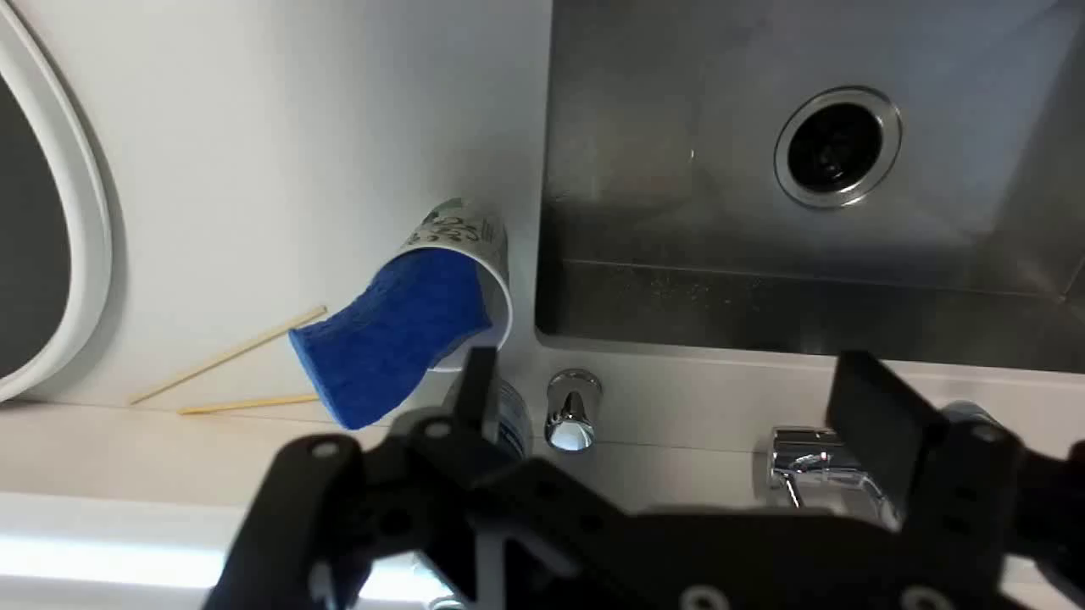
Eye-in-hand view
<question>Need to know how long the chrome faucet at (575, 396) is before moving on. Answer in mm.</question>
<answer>70 mm</answer>
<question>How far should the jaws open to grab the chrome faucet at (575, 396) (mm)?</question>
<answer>40 mm</answer>
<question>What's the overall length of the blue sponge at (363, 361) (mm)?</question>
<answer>112 mm</answer>
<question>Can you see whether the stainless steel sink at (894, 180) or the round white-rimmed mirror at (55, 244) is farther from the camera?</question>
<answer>the stainless steel sink</answer>
